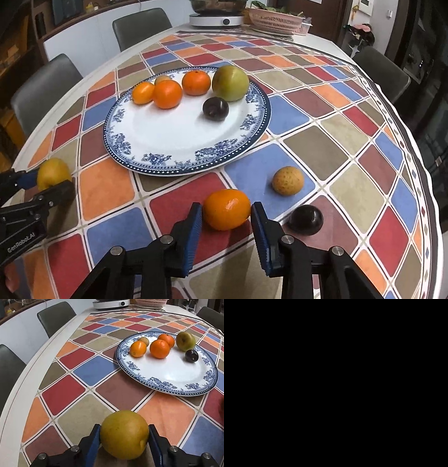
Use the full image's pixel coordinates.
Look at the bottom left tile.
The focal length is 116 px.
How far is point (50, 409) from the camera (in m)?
0.158
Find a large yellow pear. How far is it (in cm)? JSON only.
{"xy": [125, 434], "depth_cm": 8.7}
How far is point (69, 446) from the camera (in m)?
0.125
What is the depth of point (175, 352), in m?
0.229
